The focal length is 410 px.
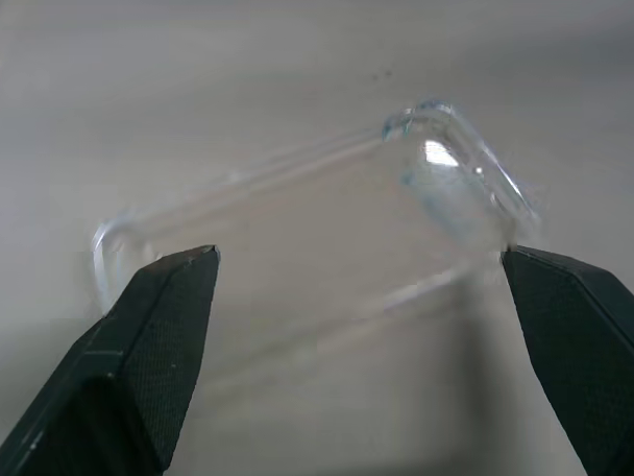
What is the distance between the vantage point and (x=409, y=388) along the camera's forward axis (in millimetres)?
98

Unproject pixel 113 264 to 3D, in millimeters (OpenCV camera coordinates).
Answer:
(-57, 7, 115)

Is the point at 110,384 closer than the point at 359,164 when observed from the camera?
Yes

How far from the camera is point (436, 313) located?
108 millimetres

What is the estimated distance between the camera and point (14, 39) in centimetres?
16.4

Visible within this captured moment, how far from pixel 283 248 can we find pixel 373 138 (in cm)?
4.9

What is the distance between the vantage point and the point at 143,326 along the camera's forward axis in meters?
0.06

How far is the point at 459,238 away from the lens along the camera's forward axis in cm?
11.8

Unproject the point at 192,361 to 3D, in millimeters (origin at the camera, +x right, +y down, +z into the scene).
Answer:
(-25, 25, 81)

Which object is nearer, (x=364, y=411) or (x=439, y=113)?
(x=364, y=411)

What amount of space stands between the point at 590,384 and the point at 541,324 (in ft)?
0.05

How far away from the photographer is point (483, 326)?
10.5cm

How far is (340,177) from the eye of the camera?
0.13 meters

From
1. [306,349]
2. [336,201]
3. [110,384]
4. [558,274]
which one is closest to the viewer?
[110,384]

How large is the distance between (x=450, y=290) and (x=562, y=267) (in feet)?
0.12

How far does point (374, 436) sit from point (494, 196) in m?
0.08

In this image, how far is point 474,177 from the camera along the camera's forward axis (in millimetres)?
126

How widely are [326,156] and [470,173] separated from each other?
1.78 inches

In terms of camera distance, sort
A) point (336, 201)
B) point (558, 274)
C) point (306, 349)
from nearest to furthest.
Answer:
point (558, 274) < point (306, 349) < point (336, 201)

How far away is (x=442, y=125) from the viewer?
0.445 ft

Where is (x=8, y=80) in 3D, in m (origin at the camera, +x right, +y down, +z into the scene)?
(-0.117, -0.060, 0.154)

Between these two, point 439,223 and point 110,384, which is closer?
point 110,384
